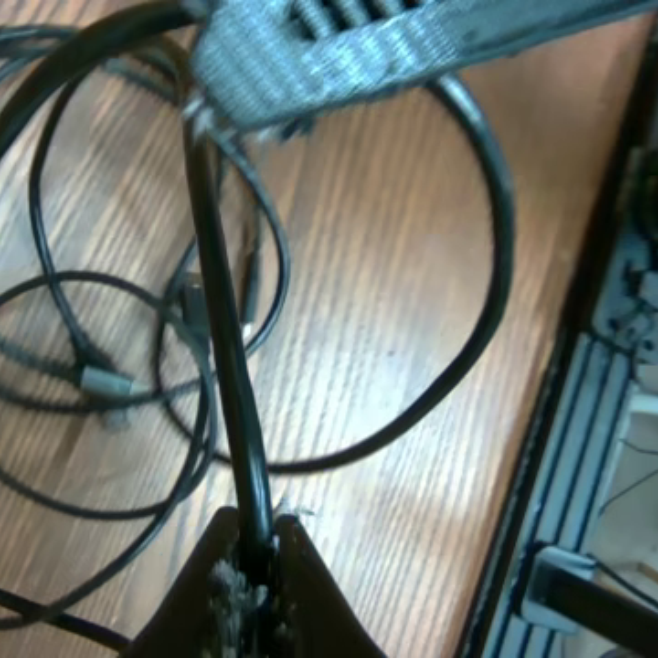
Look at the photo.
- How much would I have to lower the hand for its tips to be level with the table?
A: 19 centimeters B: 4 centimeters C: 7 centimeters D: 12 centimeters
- A
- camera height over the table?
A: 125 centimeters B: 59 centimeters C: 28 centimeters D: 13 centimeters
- C
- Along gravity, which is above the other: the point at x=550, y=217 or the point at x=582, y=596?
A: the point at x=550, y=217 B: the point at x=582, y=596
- B
